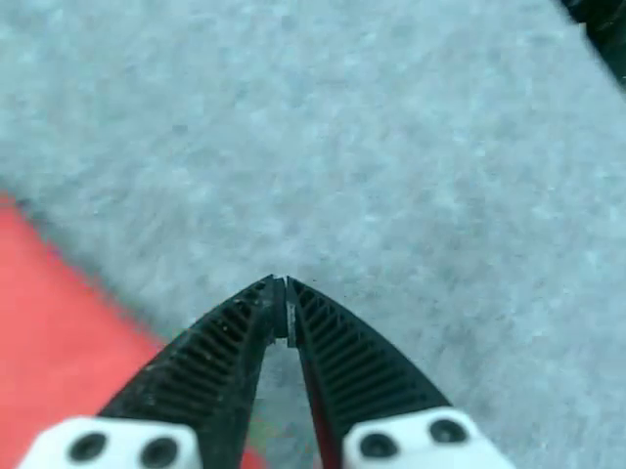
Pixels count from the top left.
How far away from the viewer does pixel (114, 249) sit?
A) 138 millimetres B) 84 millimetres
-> A) 138 millimetres
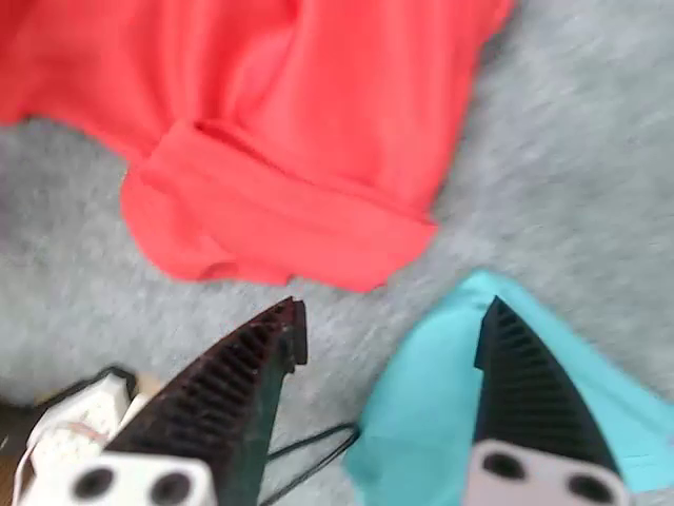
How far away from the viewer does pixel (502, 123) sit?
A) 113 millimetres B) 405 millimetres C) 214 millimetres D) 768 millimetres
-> C) 214 millimetres
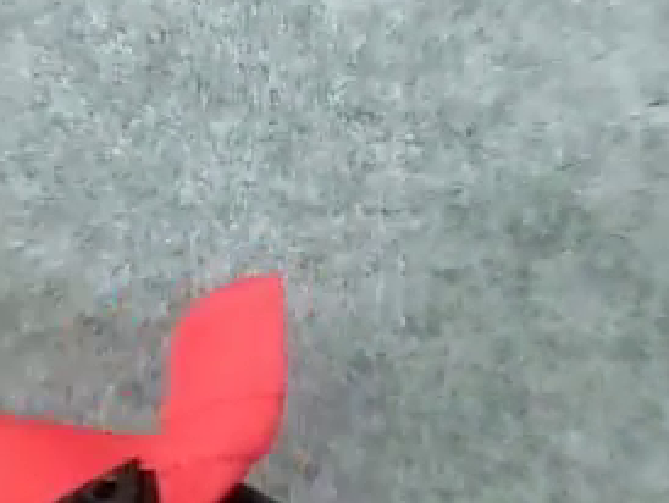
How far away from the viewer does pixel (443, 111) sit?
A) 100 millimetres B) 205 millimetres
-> B) 205 millimetres
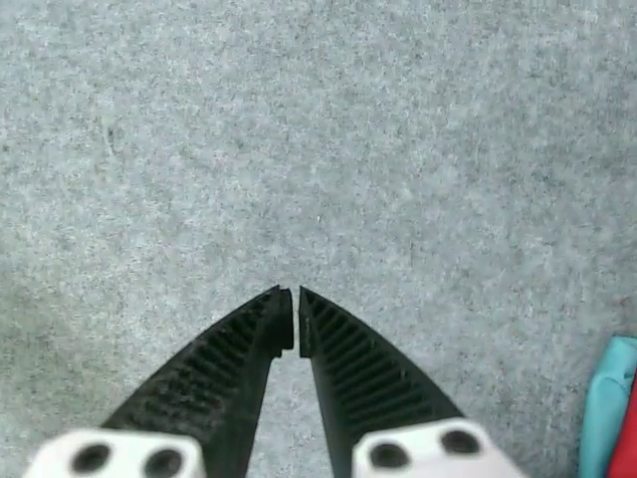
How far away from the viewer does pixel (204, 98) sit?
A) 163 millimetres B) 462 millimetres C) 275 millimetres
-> C) 275 millimetres
